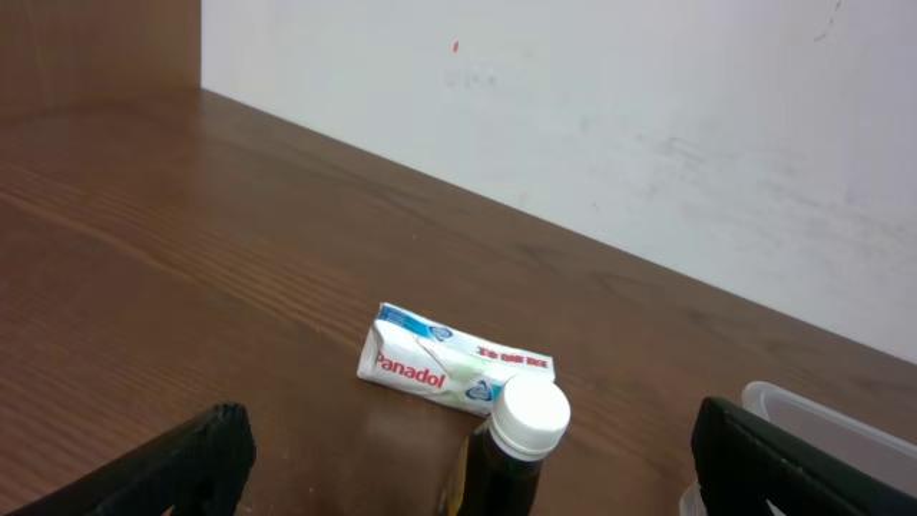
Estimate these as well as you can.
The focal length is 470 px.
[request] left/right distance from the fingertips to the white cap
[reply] 28 millimetres right
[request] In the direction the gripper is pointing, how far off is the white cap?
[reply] ~66 millimetres
